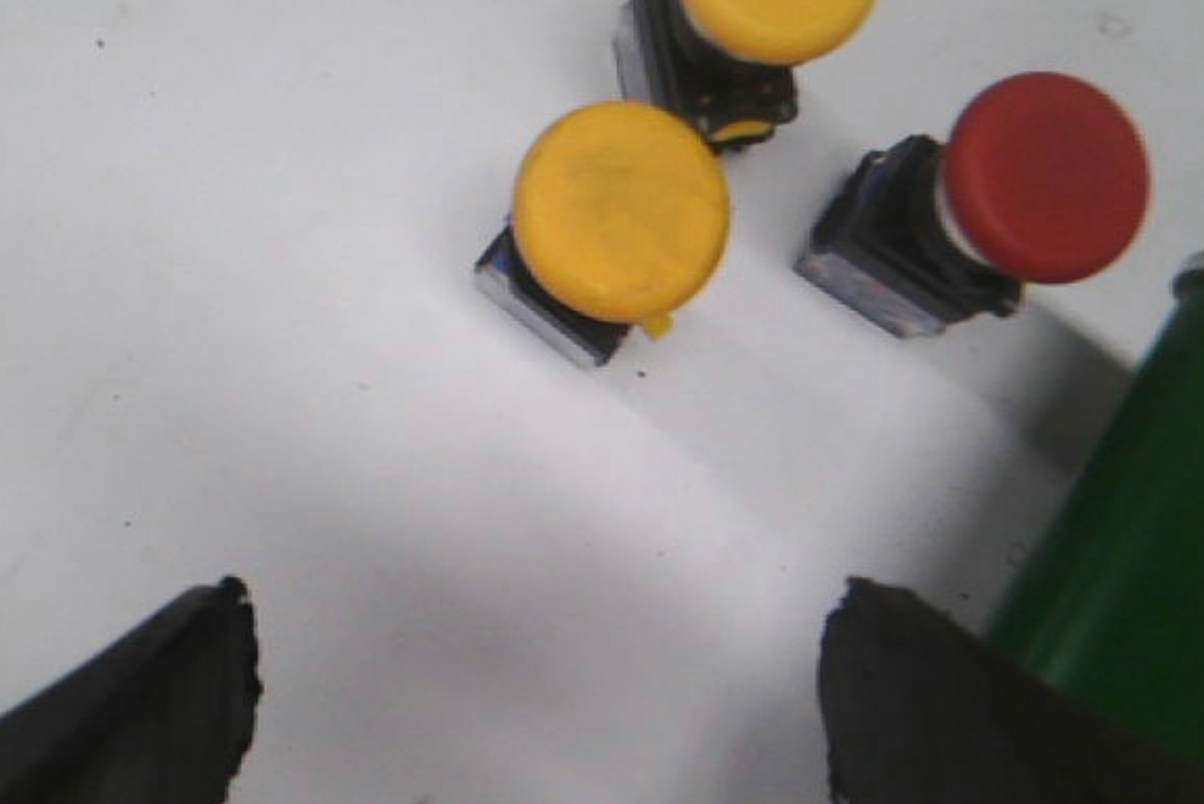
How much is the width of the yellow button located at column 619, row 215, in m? Looks like 0.037 m.
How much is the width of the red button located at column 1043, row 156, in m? Looks like 0.037 m.
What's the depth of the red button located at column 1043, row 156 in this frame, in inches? Depth: 7.2 in.
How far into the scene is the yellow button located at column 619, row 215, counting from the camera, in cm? Roughly 17.4 cm.
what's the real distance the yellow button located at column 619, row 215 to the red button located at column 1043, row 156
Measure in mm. Just about 77 mm.
